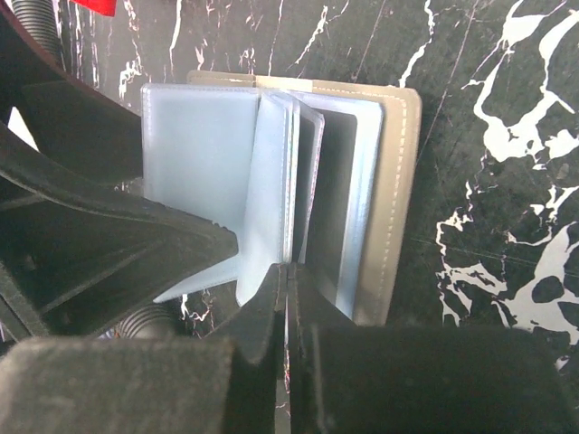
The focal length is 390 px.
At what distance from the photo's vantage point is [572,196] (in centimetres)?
10.3

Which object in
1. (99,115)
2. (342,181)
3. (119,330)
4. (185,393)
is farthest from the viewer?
(119,330)

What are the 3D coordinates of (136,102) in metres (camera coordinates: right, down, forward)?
(-0.133, -0.099, 0.341)

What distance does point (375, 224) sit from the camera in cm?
13.3

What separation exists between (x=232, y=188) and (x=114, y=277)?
0.187ft

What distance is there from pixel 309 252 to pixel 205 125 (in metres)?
0.06

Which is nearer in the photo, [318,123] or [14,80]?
[318,123]

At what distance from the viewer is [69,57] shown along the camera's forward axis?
19.49 inches

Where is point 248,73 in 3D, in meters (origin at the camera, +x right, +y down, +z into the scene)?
(-0.022, -0.075, 0.206)

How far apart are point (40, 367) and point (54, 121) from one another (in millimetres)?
195

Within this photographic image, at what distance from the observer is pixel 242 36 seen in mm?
206

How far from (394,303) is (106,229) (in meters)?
0.11

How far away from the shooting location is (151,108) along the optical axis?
13.8 centimetres

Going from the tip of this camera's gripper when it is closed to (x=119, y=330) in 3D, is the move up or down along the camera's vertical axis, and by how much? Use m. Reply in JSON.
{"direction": "down", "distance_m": 0.079}

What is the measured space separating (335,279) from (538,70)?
0.302 ft

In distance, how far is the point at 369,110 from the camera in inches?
4.90

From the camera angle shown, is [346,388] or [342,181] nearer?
[346,388]

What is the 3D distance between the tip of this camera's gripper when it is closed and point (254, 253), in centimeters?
2.2

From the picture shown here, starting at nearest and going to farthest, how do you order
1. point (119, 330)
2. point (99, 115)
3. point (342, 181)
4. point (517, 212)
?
point (517, 212)
point (342, 181)
point (99, 115)
point (119, 330)

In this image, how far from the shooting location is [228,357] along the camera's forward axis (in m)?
0.04

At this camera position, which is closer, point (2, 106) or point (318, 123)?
point (318, 123)

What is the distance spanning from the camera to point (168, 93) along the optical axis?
13.8 centimetres

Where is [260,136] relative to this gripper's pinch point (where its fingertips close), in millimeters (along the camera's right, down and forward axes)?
(-11, -51, 1)

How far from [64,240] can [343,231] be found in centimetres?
9.6

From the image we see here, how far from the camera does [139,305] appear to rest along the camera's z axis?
0.520ft

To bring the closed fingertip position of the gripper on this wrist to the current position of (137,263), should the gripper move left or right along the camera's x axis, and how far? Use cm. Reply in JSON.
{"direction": "left", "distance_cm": 5.8}

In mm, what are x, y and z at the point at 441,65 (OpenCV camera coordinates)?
(49, -49, 125)
